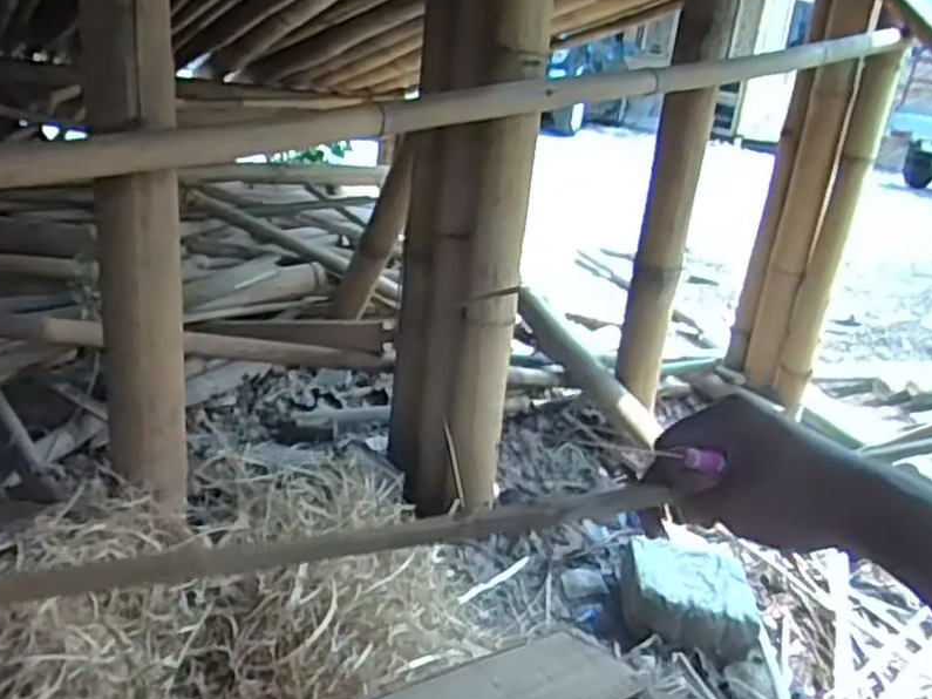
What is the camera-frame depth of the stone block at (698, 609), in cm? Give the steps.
Edges: (620, 601), (756, 601)
True size across the line of sight ≈ 21.8 cm
Size in pixels = 756 − 620 = 136 px
Focal length ≈ 840 px
Depth = focal length × true size / size in pixels = 840 × 21.8 / 136 = 134.6 cm
